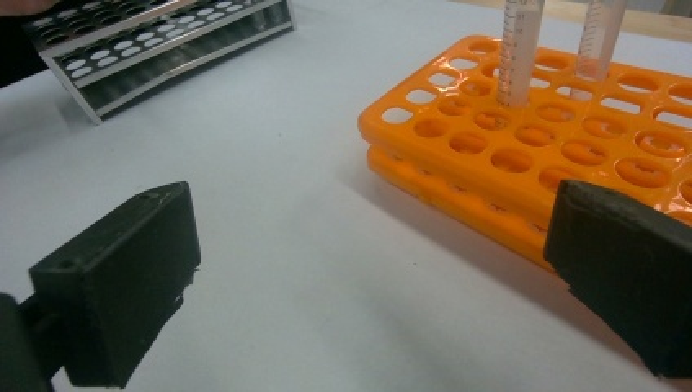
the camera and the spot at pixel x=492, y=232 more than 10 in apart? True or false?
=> False.
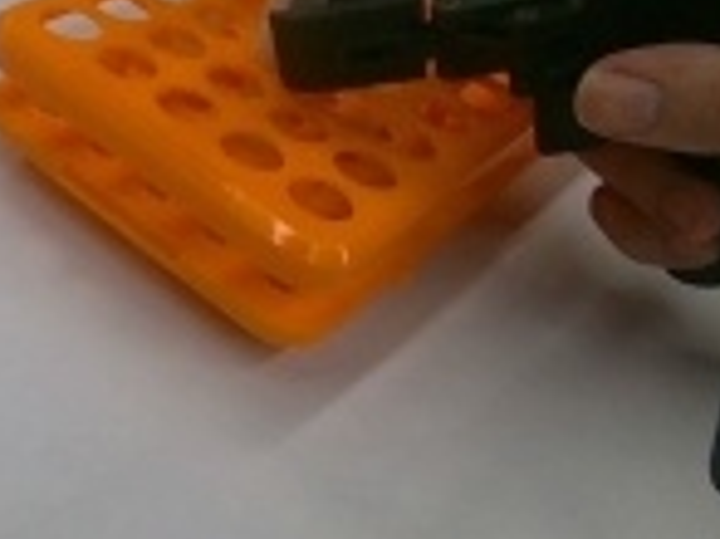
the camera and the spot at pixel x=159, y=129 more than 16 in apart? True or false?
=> False.
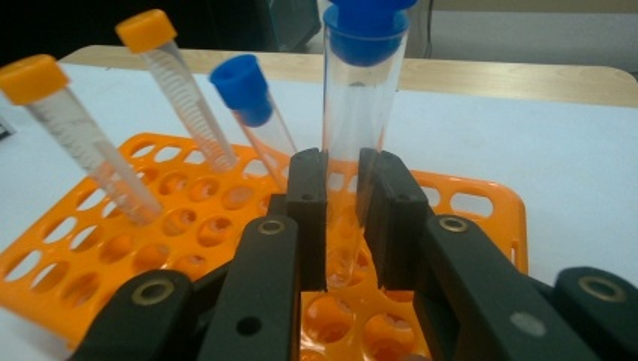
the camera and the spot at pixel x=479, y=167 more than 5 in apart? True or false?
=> True.
